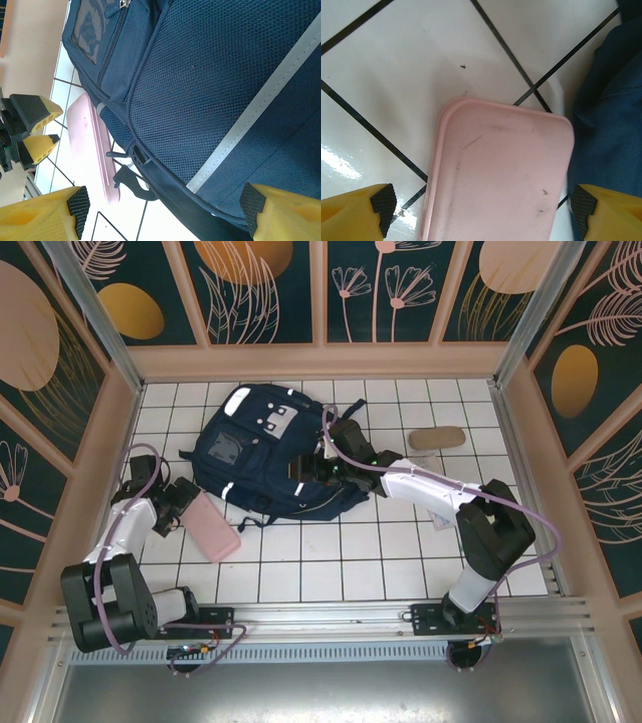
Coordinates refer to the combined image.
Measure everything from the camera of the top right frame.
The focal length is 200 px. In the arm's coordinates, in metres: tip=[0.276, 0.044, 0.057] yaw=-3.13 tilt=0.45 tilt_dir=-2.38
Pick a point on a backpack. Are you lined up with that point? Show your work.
Backpack: pixel (609, 125)
Going straight down, the gripper lands at: (469, 173)
Gap right in the picture: about 0.086 m
Gap up in the picture: about 0.026 m
Picture right, in the arm's axes = (cos(yaw), sin(yaw)) = (cos(-3.13), sin(-3.13)) = (-1.000, -0.012)
Picture up, in the arm's axes = (-sin(yaw), cos(yaw)) = (0.012, -1.000)
Move = gap right * picture right + gap up * picture up = 0.086 * (-1.000, -0.012) + 0.026 * (0.012, -1.000) = (-0.086, -0.027) m
New position = tip + move = (0.276, 0.044) + (-0.086, -0.027) = (0.190, 0.017) m
Distance to move = sqrt((-0.086)^2 + (-0.027)^2) = 0.090 m
Lined up (within 0.02 m)? 0.090 >= 0.02, so no
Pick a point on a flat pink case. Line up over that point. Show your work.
Flat pink case: pixel (501, 170)
Going straight down, the gripper lands at: (469, 173)
Gap right in the picture: about 0.021 m
Gap up in the picture: about -0.001 m
Picture right, in the arm's axes = (cos(yaw), sin(yaw)) = (cos(-3.13), sin(-3.13)) = (-1.000, -0.012)
Picture up, in the arm's axes = (-sin(yaw), cos(yaw)) = (0.012, -1.000)
Move = gap right * picture right + gap up * picture up = 0.021 * (-1.000, -0.012) + (-0.001) * (0.012, -1.000) = (-0.021, 0.001) m
New position = tip + move = (0.276, 0.044) + (-0.021, 0.001) = (0.255, 0.045) m
Distance to move = sqrt((-0.021)^2 + 0.001^2) = 0.021 m
Lined up already (within 0.02 m)? 0.021 >= 0.02, so no
